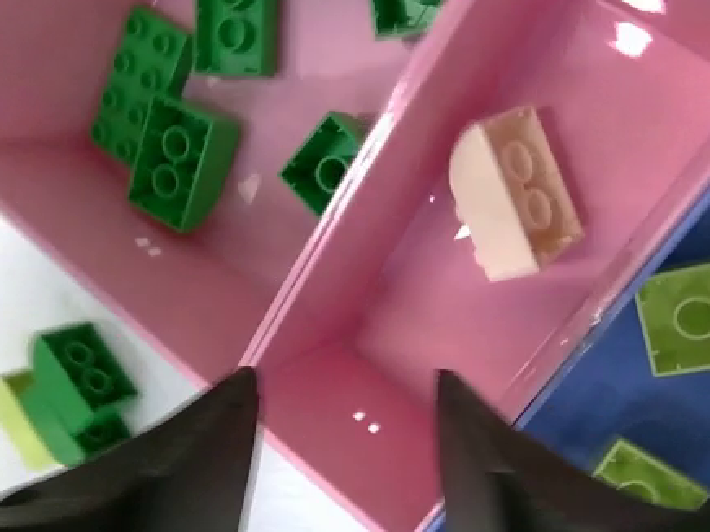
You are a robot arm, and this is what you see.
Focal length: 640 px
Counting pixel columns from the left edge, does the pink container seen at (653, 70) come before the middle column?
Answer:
no
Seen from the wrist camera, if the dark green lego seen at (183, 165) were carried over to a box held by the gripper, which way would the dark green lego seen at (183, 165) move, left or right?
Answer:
right
